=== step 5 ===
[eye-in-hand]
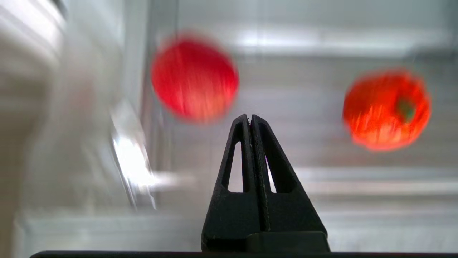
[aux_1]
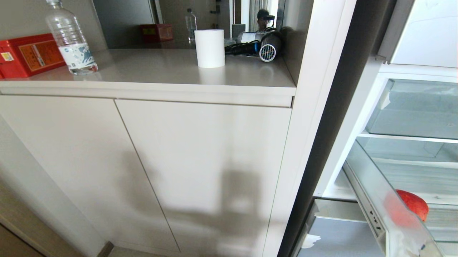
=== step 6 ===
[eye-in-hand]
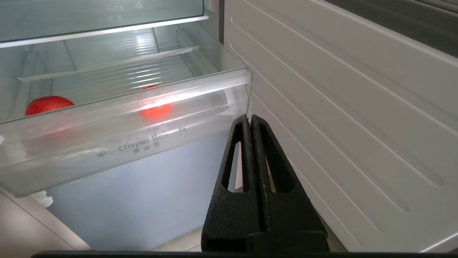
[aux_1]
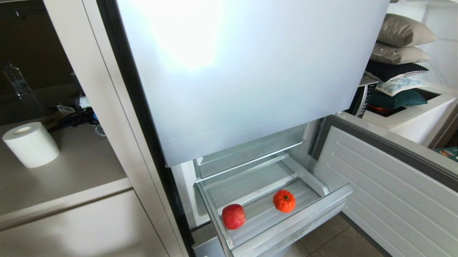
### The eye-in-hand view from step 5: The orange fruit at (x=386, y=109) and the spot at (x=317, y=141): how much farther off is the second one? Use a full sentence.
Compared with the orange fruit at (x=386, y=109), the spot at (x=317, y=141) is farther from the lens by 1.4 inches.

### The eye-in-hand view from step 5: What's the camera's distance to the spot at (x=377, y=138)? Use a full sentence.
From the lens, the spot at (x=377, y=138) is about 9.0 inches away.

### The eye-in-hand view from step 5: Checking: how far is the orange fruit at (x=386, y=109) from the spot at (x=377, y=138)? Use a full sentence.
From the orange fruit at (x=386, y=109) to the spot at (x=377, y=138) it is 1.2 inches.

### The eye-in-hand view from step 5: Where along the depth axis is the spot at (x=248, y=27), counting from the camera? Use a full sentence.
The camera's distance to the spot at (x=248, y=27) comes out to 11.0 inches.

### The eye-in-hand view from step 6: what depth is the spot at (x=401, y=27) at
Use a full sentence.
From where the picture was taken, the spot at (x=401, y=27) is about 7.9 inches away.

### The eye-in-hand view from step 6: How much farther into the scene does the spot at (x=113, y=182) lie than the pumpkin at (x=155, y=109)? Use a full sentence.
The spot at (x=113, y=182) is farther from the camera than the pumpkin at (x=155, y=109) by 10.9 inches.

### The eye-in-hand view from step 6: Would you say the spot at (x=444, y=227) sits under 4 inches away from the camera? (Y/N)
N

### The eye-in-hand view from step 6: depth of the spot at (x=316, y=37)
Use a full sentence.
In camera coordinates, the spot at (x=316, y=37) has a depth of 10.9 inches.

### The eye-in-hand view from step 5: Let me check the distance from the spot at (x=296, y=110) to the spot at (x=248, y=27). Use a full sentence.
The distance of the spot at (x=296, y=110) from the spot at (x=248, y=27) is about 4.6 inches.

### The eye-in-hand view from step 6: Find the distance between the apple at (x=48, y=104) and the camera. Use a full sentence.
The scene depth at the apple at (x=48, y=104) is 18.4 inches.

